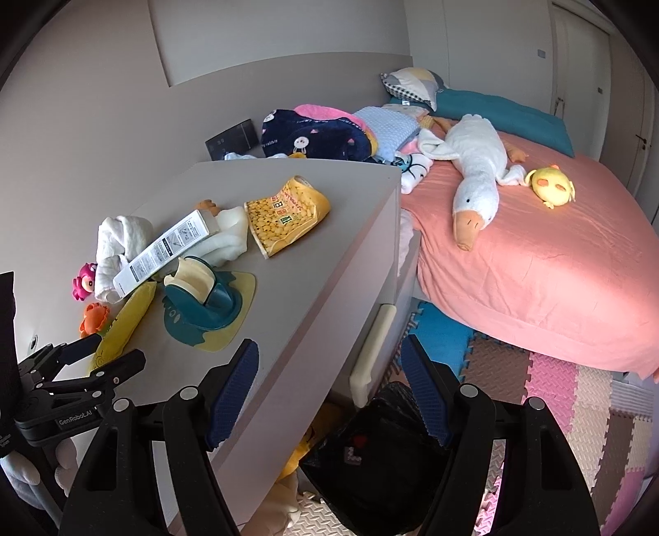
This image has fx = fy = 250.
Q1. Which is the more faraway one, the spot at pixel <274, 136> or the spot at pixel <451, 411>?
A1. The spot at pixel <274, 136>

Q2. Tell me how far into the scene the spot at pixel <373, 111> sits, measured from the camera. A rough figure will do.
A2. ~0.91 m

Q3. depth check: the spot at pixel <523, 243> vs the spot at pixel <164, 240>, which is farther
A3. The spot at pixel <523, 243>

Q4. Estimate how far from the lens the spot at pixel <503, 336> is. A rough figure will do.
A4. ~0.77 m

Q5. Any idea how far the spot at pixel <503, 336> is from the spot at pixel <520, 125>? A rough figure will do.
A5. ~1.40 m

Q6. How far do you reckon the spot at pixel <164, 240> is from the spot at pixel <451, 411>? A rough figure will do.
A6. ~0.25 m

